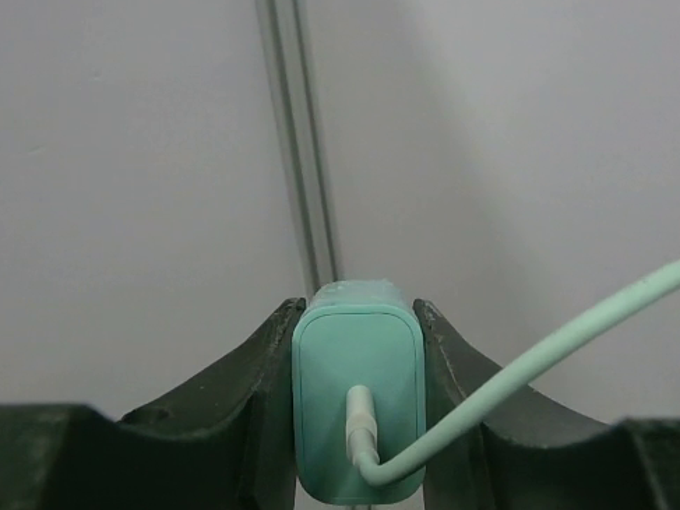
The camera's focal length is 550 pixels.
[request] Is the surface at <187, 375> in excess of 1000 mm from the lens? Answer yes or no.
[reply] no
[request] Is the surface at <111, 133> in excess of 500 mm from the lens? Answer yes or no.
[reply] no
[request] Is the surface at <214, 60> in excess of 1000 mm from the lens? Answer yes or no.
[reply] no
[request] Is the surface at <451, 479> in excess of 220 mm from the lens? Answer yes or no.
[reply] no
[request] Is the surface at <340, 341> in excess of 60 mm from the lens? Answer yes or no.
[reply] yes
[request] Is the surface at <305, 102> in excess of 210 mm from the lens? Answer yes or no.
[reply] yes
